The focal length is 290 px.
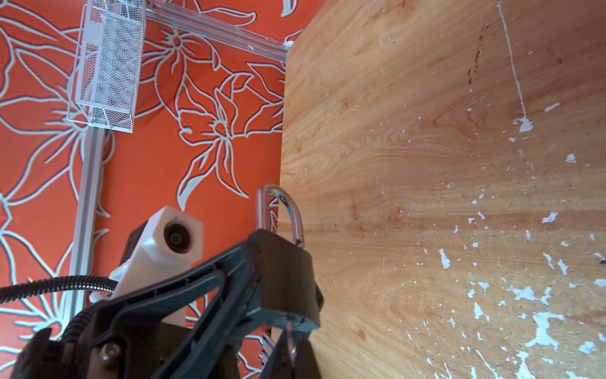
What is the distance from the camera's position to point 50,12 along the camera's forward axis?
23.85 inches

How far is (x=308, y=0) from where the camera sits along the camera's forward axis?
66.3 cm

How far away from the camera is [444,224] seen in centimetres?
31.6

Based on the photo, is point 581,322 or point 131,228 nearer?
point 581,322

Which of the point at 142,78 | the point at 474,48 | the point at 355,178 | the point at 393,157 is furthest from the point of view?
the point at 142,78

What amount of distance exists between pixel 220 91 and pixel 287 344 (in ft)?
2.504

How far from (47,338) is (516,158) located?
33.8cm

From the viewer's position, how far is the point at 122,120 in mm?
603

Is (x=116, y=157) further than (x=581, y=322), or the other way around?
(x=116, y=157)

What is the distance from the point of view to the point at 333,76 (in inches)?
22.11

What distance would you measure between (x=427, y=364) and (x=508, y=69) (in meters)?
0.292

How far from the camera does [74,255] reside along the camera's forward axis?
0.573m

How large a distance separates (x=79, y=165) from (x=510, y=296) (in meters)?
0.761

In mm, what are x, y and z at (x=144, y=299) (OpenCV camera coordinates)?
(-65, 42, 116)

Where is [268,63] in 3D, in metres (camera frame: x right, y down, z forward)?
(-0.101, -0.343, 0.832)

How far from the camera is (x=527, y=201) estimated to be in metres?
0.249

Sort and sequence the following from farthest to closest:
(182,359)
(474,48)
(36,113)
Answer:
(36,113), (474,48), (182,359)

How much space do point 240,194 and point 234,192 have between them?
0.060ft

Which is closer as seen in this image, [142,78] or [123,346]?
[123,346]

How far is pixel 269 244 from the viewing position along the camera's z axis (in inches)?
4.08

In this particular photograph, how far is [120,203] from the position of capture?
63.7cm

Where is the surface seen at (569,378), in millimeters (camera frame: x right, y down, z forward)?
(193, 129, 214)

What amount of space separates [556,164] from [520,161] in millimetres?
25
